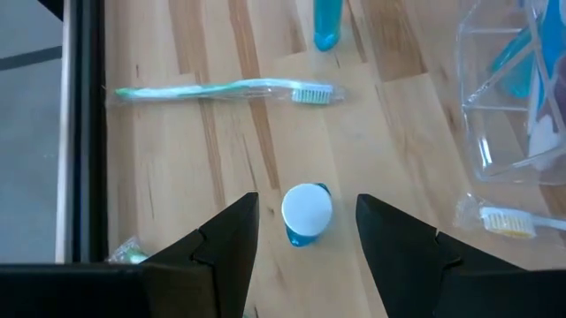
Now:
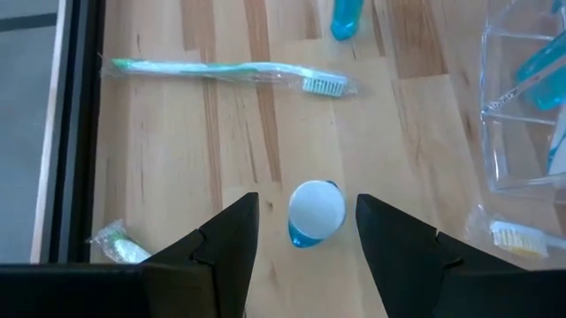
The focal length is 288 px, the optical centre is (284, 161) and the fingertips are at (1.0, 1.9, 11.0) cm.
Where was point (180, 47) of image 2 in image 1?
[176, 71]
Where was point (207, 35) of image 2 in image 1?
[200, 59]
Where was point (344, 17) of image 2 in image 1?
[324, 29]
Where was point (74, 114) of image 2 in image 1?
[85, 142]
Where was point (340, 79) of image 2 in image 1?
[326, 87]
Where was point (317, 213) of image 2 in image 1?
[307, 213]
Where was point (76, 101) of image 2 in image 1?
[85, 130]
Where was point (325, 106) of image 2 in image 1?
[314, 114]
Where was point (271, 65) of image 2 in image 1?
[261, 81]
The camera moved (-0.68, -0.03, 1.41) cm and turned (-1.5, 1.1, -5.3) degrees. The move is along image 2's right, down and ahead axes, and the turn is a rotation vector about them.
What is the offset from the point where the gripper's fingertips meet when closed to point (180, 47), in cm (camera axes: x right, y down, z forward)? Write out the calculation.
Same point in image 1: (176, 71)
Lens distortion: small
Corrected for the turn = (176, 71) rotated by (1.5, -1.1, 5.3) degrees = (178, 52)
Disparity in y = 52 - 47 = 5 px, too small to triangulate
Estimated depth ≈ 23.6 cm
Right of the camera ≈ -8.6 cm
Down from the camera ≈ -9.5 cm
Offset = (right, down, depth) - fingertips = (-8.6, -9.5, 23.6) - (1.0, 1.9, 11.0) = (-9.6, -11.4, 12.6) cm
If I closed now, would that point be between the fingertips? no
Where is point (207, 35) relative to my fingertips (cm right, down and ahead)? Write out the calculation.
Same point in image 1: (200, 59)
Lens distortion: small
Corrected for the turn = (200, 59) rotated by (1.5, -1.1, 5.3) degrees = (203, 42)
Disparity in y = 42 - 35 = 7 px, too small to triangulate
Estimated depth ≈ 23.7 cm
Right of the camera = (x - centre x) * depth / focal length = (207 - 284) * 23.7 / 288 = -6.3 cm
Down from the camera = (y - centre y) * depth / focal length = (35 - 161) * 23.7 / 288 = -10.4 cm
Offset = (right, down, depth) - fingertips = (-6.3, -10.4, 23.7) - (1.0, 1.9, 11.0) = (-7.3, -12.3, 12.7) cm
If I closed now, would that point be between the fingertips? no
